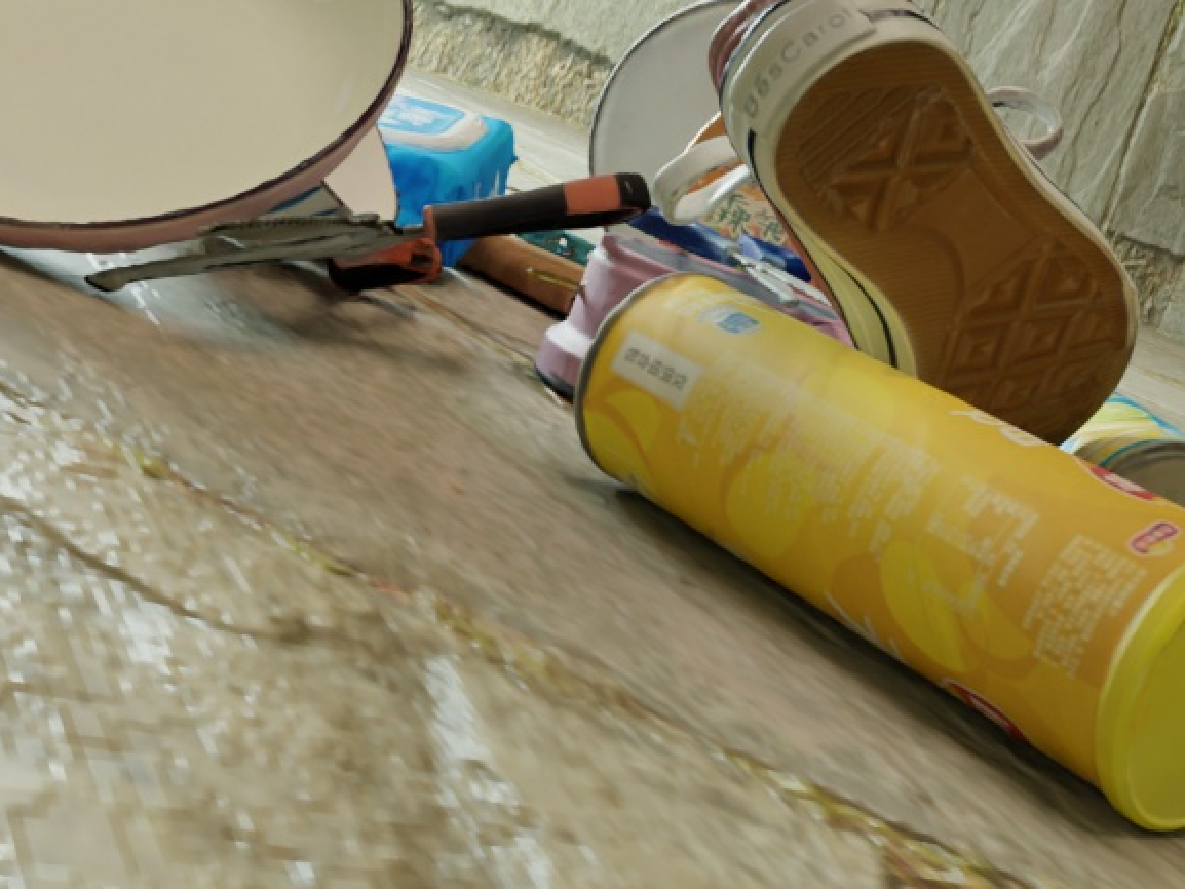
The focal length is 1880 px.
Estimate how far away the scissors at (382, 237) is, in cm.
64.0
